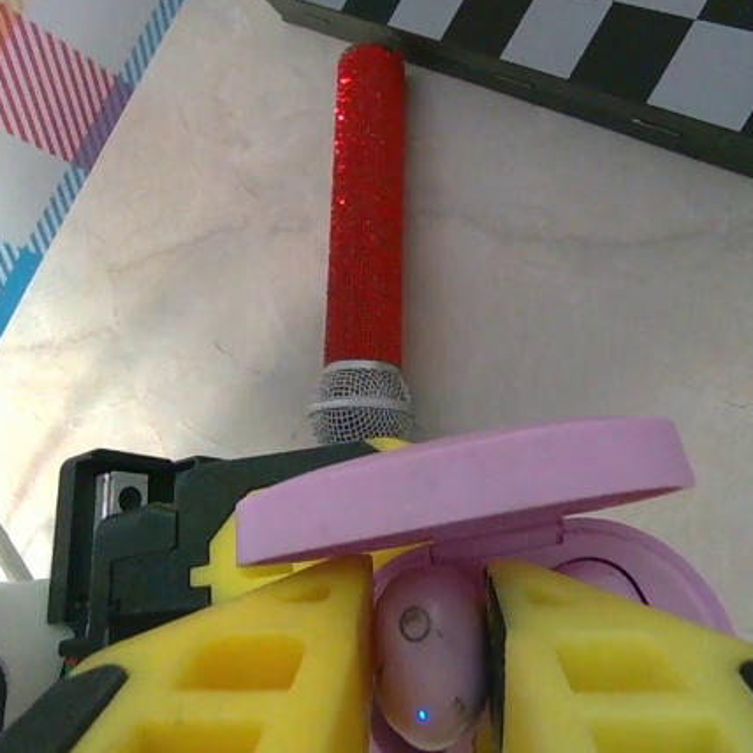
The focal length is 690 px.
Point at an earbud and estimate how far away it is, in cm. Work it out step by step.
Location: (431, 687)
Opposite edges: (379, 660), (485, 657)
Size in the image = sqrt((485 - 379)^2 + (660 - 657)^2) = 106 px
Physical size ≈ 1.3 cm
Depth = focal length * physical size / size in the image = 690 * 1.3 / 106 = 8.5 cm
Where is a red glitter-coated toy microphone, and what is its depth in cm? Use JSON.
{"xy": [365, 393], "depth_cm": 31.6}
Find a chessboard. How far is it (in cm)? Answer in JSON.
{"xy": [708, 32], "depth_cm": 27.9}
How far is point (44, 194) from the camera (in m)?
0.604
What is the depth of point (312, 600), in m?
0.077
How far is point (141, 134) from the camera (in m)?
0.539
